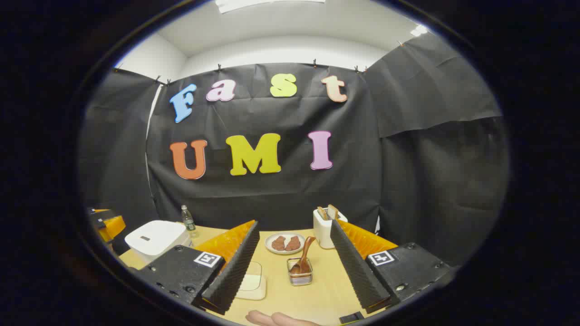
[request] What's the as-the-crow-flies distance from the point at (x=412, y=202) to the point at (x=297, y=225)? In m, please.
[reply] It comes to 0.836 metres.
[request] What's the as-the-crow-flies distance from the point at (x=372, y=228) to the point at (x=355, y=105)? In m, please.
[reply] It comes to 1.188 metres.
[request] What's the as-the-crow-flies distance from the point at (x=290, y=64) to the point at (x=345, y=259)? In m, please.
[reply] It comes to 1.440 metres.
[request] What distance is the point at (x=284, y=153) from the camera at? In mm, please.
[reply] Somewhere near 991 millimetres.
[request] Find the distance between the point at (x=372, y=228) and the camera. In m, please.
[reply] Around 0.998 metres.
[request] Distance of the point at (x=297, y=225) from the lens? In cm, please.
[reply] 99.4 centimetres or so.
